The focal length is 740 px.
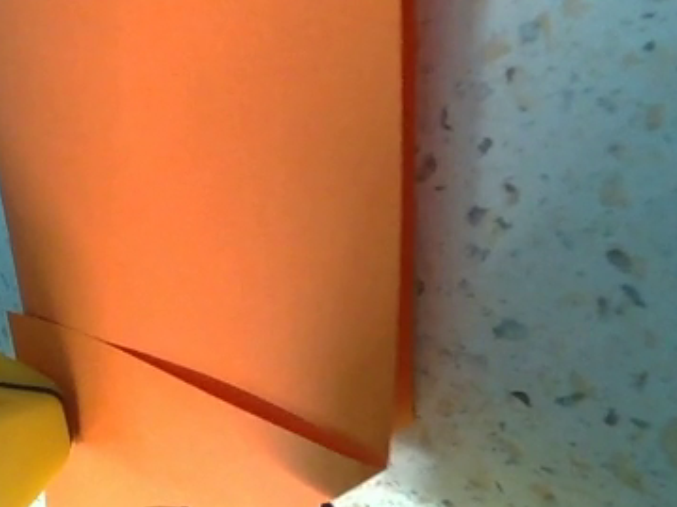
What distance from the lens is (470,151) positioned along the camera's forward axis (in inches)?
3.28

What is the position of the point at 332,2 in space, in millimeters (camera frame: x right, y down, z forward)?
(-1, -29, 86)

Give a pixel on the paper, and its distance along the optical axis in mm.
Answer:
(189, 114), 104 mm

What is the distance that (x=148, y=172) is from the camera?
11.3 centimetres

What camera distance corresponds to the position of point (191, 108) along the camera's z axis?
0.340 ft

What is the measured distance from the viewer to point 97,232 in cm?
12.5

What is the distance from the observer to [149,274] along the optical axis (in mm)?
118

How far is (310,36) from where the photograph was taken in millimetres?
89

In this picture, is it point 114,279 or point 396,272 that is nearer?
point 396,272

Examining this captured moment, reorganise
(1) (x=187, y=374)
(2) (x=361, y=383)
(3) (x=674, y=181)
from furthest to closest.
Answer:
1. (1) (x=187, y=374)
2. (2) (x=361, y=383)
3. (3) (x=674, y=181)

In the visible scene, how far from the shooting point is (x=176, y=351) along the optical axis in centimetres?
11.9

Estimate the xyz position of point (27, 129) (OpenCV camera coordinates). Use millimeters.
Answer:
(-58, -23, 132)

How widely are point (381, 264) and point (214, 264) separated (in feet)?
0.10

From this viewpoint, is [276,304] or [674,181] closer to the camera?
[674,181]

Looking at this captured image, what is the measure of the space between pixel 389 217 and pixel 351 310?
14 millimetres

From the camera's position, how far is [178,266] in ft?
0.37

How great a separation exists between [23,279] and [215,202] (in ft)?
0.21

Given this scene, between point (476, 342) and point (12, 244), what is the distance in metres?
0.10
